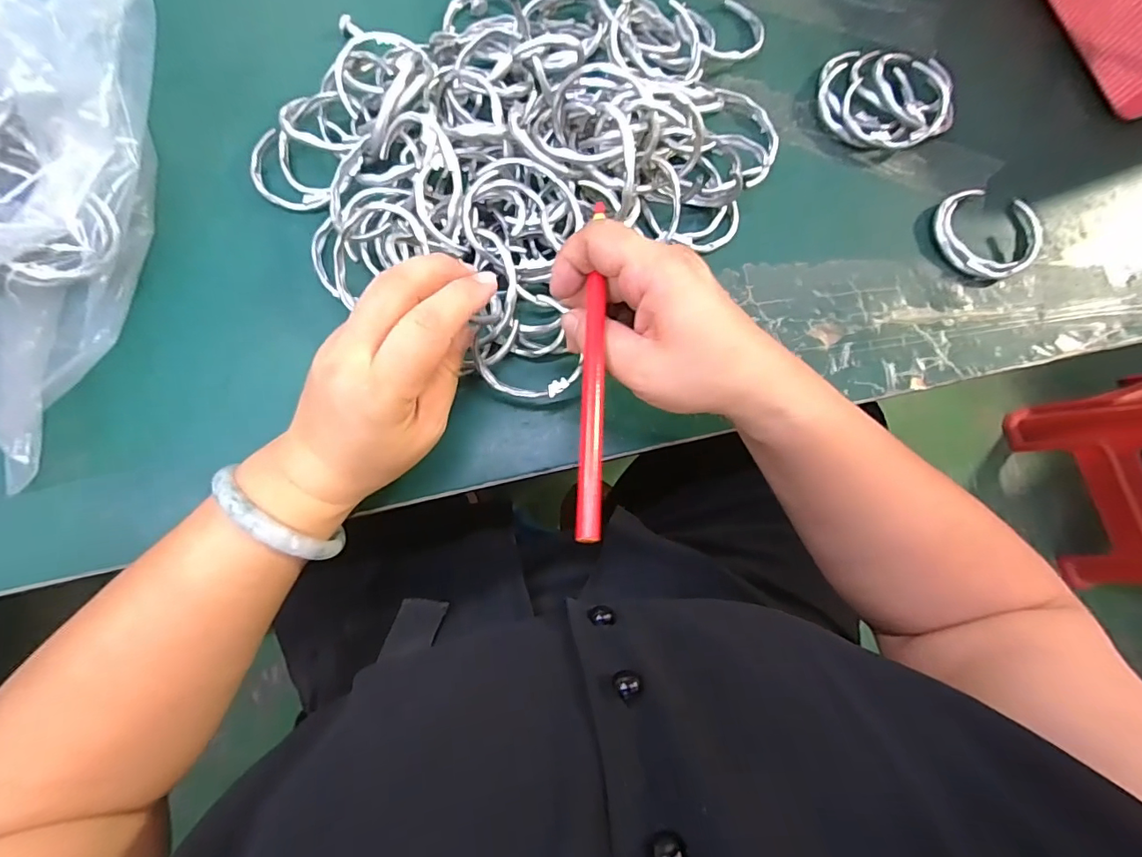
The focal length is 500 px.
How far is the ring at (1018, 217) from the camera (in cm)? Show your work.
Edges: (929, 234), (1043, 234)
Physical size ≈ 7.7 cm
Apparent size = 1043 - 929 = 114 px
Depth = focal length × physical size / apparent size = 500 × 7.7 / 114 = 33.8 cm
